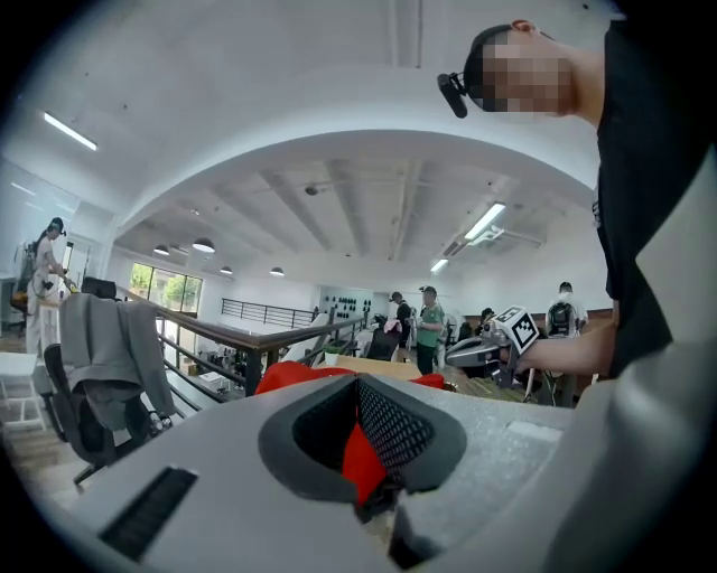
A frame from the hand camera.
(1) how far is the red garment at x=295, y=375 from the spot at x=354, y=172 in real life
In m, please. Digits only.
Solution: 3.36
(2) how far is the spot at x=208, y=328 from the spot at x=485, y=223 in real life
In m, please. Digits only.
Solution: 3.72
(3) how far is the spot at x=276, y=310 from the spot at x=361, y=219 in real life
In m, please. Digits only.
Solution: 4.45
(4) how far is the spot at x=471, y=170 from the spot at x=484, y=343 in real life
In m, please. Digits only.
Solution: 3.09
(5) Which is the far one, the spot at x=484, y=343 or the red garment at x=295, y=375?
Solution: spot at x=484, y=343
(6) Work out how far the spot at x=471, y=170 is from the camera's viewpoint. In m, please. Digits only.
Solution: 2.09
